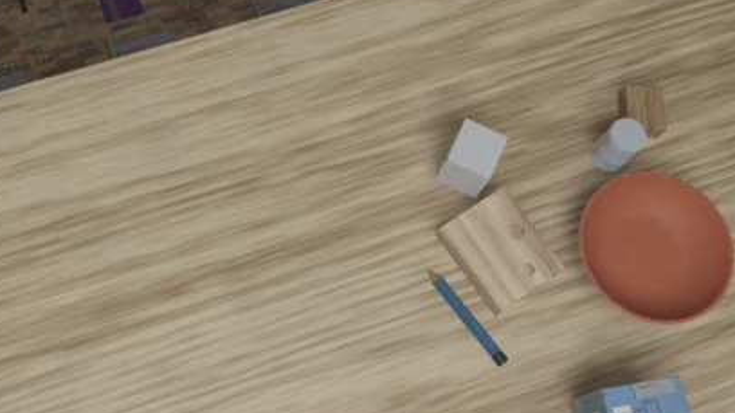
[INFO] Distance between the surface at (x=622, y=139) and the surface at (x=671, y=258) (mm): 109
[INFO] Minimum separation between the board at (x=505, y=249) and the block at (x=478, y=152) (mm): 7
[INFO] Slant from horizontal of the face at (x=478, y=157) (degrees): 0
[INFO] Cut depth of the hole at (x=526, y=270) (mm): 5
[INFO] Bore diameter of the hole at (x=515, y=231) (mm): 13
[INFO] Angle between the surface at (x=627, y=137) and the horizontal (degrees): 1
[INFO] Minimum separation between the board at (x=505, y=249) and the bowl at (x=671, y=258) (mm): 15
